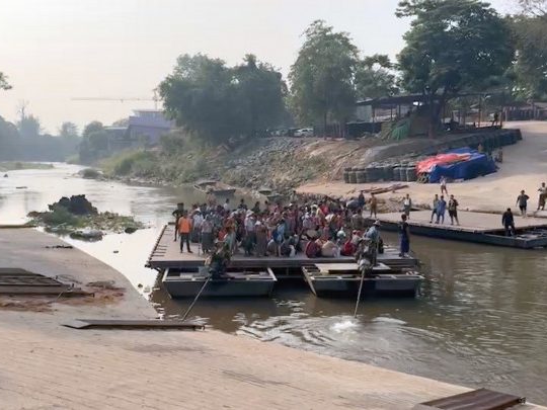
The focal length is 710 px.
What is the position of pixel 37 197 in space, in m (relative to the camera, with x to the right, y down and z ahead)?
(-19.10, -0.58, 56.50)

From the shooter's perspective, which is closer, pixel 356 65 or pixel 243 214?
pixel 243 214

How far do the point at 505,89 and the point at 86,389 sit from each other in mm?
69826

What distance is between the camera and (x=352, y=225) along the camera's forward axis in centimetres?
2398

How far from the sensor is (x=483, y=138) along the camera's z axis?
2047 inches

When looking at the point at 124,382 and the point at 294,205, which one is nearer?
the point at 124,382

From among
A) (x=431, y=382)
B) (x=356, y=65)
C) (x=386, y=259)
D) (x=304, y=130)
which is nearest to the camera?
(x=431, y=382)

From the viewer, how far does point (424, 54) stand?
2003 inches

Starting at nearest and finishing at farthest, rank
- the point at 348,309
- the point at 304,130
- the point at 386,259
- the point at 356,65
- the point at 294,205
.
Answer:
the point at 348,309, the point at 386,259, the point at 294,205, the point at 356,65, the point at 304,130

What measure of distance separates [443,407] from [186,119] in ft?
236

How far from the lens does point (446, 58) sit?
163ft

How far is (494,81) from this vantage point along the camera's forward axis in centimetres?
5105

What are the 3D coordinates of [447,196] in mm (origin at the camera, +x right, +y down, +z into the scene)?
(9399, -439, 38644)

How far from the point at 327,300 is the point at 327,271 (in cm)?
86

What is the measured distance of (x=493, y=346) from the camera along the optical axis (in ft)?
47.7

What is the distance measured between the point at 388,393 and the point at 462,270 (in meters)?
14.9

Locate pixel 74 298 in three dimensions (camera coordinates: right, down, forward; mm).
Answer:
(-4444, 2081, 15586)

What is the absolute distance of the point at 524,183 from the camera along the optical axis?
131 ft

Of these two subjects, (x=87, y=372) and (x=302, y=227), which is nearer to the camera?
(x=87, y=372)

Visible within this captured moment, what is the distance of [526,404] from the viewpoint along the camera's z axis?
30.0 ft

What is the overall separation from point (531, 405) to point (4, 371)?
6.61 metres

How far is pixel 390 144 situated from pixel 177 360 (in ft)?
151

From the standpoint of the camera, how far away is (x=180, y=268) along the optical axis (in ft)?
65.1
